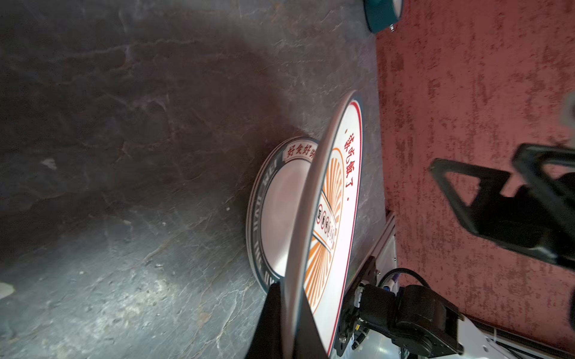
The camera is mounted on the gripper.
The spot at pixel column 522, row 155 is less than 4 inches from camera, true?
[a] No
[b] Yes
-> a
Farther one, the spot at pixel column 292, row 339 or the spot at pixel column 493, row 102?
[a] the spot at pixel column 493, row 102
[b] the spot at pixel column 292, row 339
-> a
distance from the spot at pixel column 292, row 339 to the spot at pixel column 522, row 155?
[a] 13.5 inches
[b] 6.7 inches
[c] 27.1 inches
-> b
